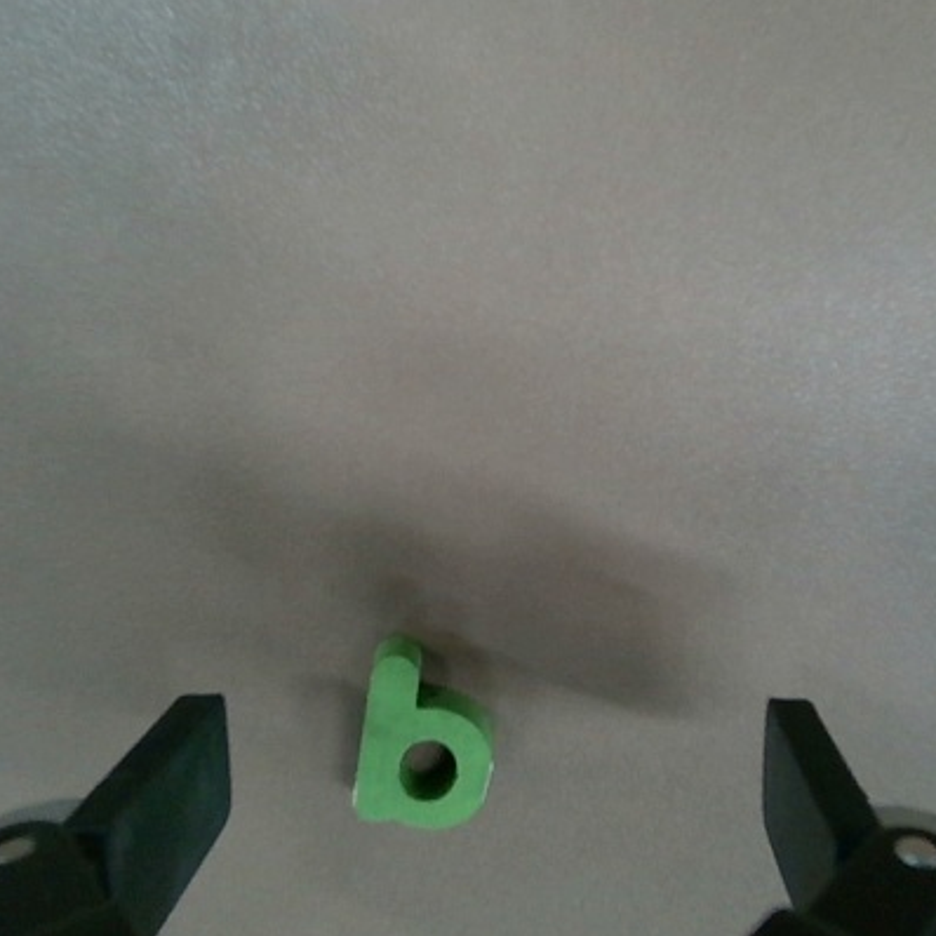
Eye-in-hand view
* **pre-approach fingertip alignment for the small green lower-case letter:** 1.4 cm left and 0.7 cm up
